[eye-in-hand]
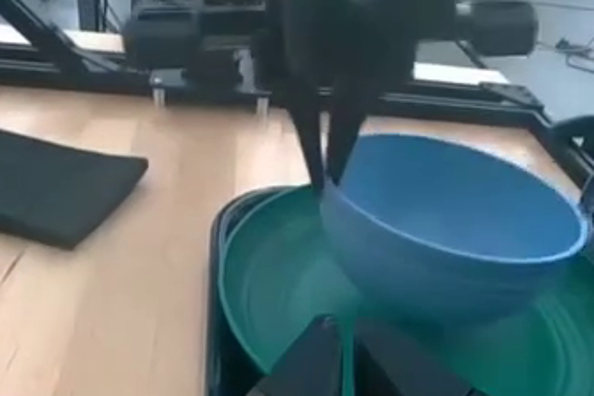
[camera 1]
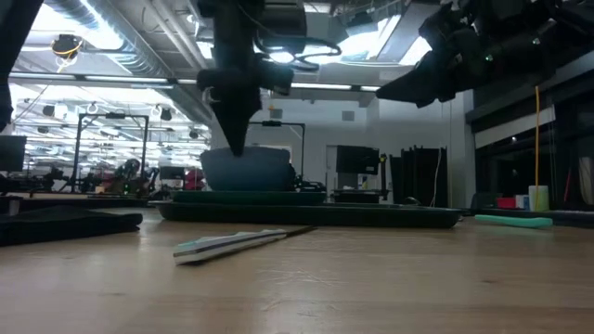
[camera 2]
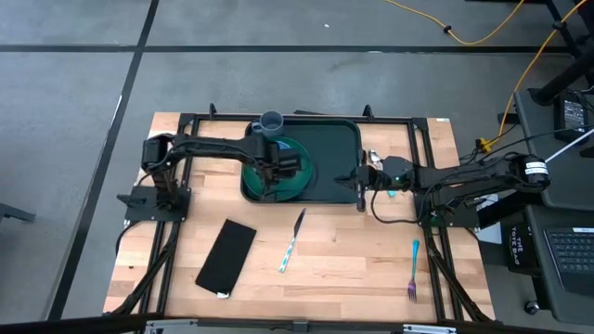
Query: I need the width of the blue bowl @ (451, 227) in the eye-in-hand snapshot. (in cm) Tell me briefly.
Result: Just about 12.1 cm.
